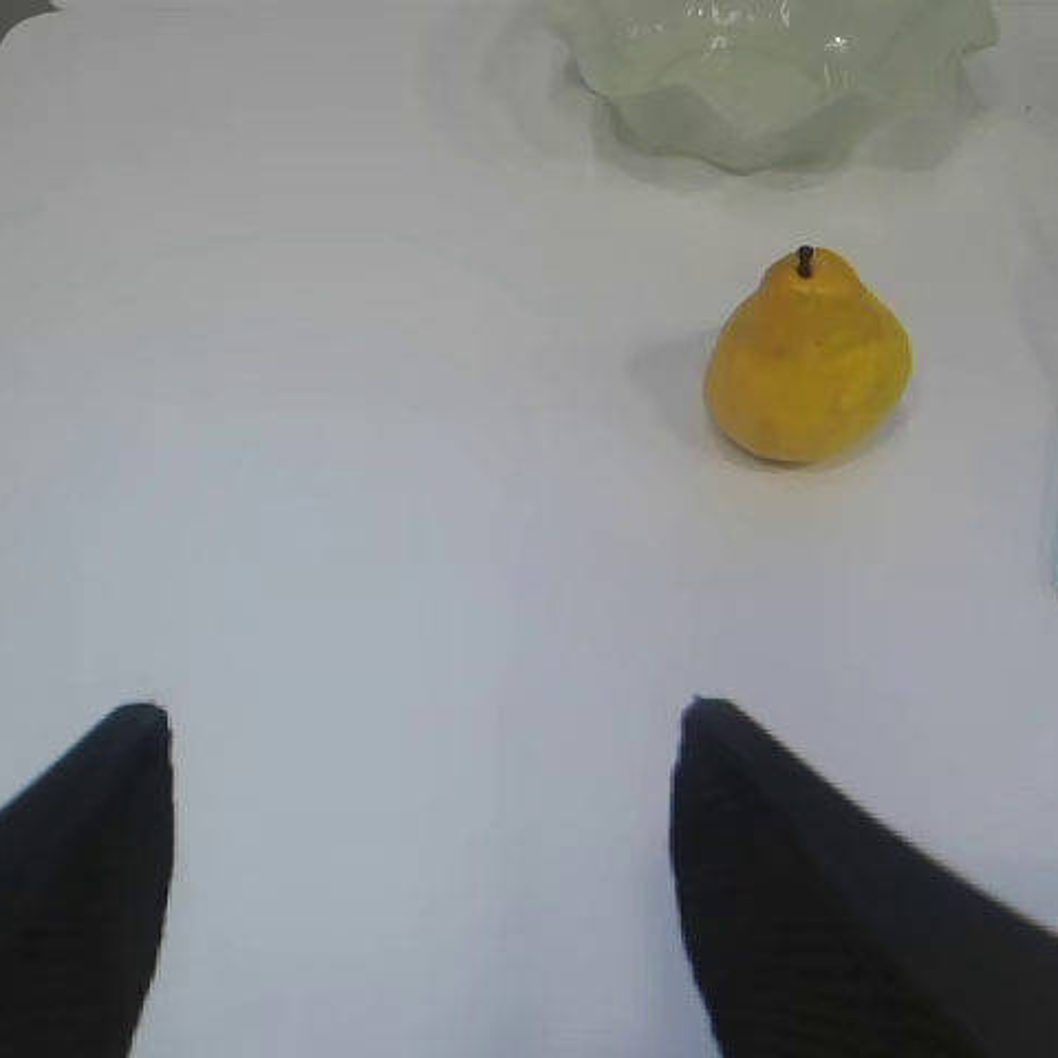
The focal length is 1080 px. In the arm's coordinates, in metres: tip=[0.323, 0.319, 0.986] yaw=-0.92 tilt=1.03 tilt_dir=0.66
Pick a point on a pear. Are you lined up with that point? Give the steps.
Pear: at (810, 364)
Going straight down, the gripper lands: below the picture
Offset right in the picture ~ 0.138 m
Offset up in the picture ~ 0.227 m
Picture right, in the arm's axes = (cos(yaw), sin(yaw)) = (cos(-0.92), sin(-0.92)) = (0.606, -0.796)
Picture up, in the arm's axes = (-sin(yaw), cos(yaw)) = (0.796, 0.606)
Move = offset right * picture right + offset up * picture up = 0.138 * (0.606, -0.796) + 0.227 * (0.796, 0.606) = (0.264, 0.028) m
Target = tip + move = (0.323, 0.319) + (0.264, 0.028) = (0.587, 0.347) m
Distance to move = sqrt(0.264**2 + 0.028**2) = 0.265 m
Lined up (within 0.02 m)? 0.265 >= 0.02, so no
